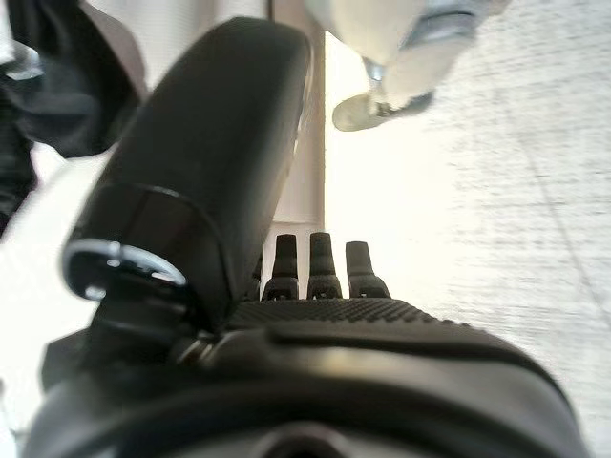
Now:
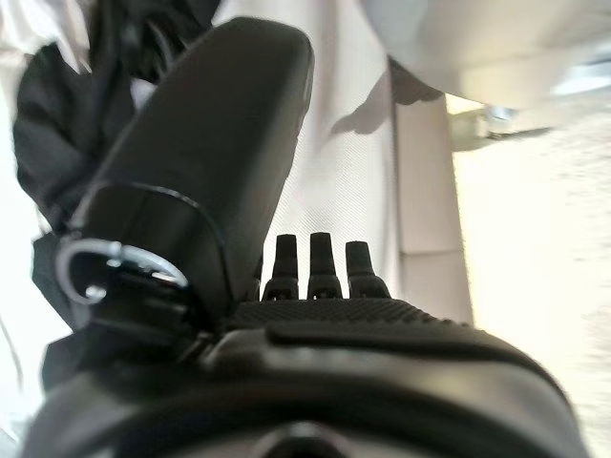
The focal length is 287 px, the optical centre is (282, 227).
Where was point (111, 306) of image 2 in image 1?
on the gripper
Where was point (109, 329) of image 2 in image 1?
on the gripper
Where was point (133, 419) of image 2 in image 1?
on the gripper
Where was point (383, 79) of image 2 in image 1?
hidden
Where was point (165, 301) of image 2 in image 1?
on the gripper
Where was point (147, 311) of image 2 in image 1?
on the gripper
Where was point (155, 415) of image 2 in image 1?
on the gripper
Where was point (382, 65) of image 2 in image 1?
hidden
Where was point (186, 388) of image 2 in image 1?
on the gripper
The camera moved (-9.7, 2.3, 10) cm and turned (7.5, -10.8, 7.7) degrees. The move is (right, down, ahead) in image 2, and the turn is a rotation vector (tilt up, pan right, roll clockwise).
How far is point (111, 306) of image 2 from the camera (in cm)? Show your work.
Match in image 1: it moves with the camera, so can't triangulate
Depth ≈ 5.4 cm
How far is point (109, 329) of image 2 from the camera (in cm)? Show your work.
Match in image 1: it moves with the camera, so can't triangulate
Depth ≈ 5.2 cm
